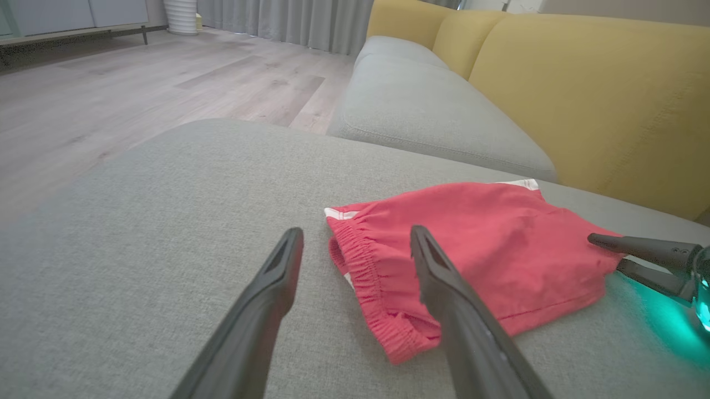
Operator: Looking at this photo, what's the depth of the surface at (x=358, y=220) in cm? Number only.
Robot: 19.8
Operator: How much extra distance from the camera does the surface at (x=503, y=203) have compared with the surface at (x=141, y=363) in cm? Number only.
Robot: 14.5
Operator: What's the distance to the surface at (x=229, y=335) from the camera position in cm? Number only.
Robot: 6.1
Operator: Please report the distance between the lens and the surface at (x=165, y=318). Answer in cm. Number only.
Robot: 17.0
Operator: the depth at the surface at (x=148, y=183) in cm? Number only.
Robot: 27.2
